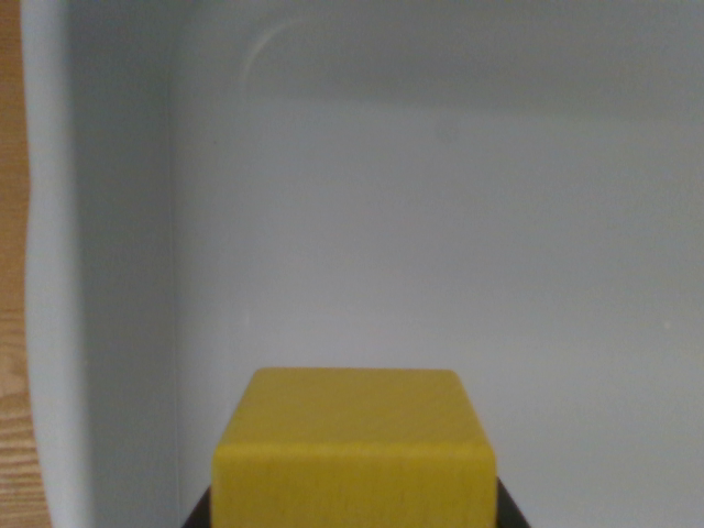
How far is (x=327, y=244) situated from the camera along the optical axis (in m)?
0.370

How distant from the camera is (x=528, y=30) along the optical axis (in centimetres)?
35.3

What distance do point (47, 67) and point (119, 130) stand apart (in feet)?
0.164

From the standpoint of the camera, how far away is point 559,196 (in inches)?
14.37

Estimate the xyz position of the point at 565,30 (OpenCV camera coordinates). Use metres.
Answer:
(0.109, -0.126, 0.353)

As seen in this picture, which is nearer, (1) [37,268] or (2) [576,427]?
(1) [37,268]

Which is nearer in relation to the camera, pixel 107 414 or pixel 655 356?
pixel 107 414

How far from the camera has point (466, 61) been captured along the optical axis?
1.166ft

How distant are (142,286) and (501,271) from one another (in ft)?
0.621

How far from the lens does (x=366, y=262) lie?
37.1cm

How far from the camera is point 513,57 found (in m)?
0.355

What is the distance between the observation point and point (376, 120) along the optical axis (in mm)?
360

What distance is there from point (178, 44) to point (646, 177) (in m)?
0.256

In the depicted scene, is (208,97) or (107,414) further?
(208,97)

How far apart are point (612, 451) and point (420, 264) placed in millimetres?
152

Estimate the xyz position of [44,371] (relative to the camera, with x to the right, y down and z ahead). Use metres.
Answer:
(-0.127, 0.041, 0.276)

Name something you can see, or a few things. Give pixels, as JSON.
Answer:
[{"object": "cube", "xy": [352, 451]}]

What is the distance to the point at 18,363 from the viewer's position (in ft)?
1.260
